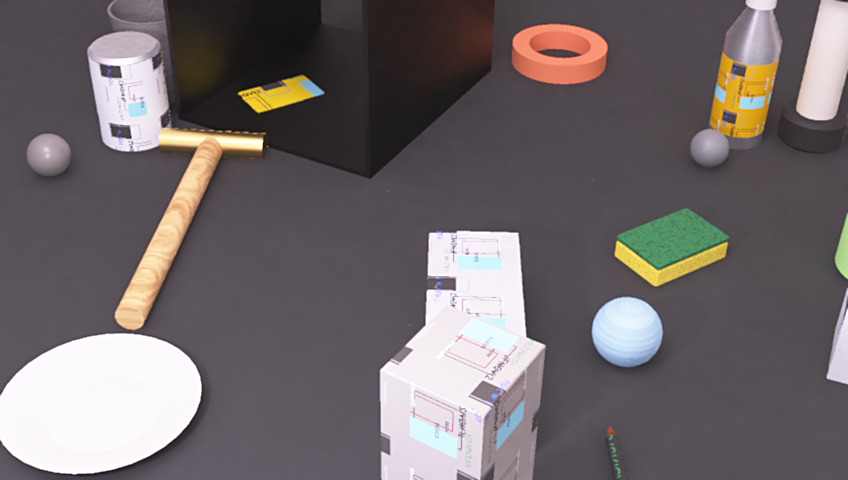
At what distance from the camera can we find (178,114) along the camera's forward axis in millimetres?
1245

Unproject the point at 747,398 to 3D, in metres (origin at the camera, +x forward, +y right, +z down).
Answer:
(0.893, 0.259, 0.127)

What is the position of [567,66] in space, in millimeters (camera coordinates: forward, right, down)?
(1318, 170, -205)

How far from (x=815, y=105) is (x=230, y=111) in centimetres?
63.9

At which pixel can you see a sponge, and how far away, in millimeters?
(671, 246), 1019 millimeters

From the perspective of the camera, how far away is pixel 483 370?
610 mm

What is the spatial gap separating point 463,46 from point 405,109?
0.441 feet

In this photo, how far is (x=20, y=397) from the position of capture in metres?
0.863

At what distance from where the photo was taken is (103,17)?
1.468 metres

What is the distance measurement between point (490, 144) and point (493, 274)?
1.105 ft

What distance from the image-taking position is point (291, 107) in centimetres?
126.4

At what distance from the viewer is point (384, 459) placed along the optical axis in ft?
2.129

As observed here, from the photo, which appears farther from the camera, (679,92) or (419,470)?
(679,92)

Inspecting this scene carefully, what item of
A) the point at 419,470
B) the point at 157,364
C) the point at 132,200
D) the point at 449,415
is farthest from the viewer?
the point at 132,200

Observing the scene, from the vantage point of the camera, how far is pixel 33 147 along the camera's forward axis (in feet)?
3.684

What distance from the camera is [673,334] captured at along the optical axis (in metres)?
0.956

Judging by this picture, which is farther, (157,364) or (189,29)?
(189,29)

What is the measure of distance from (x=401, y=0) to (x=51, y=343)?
0.465m
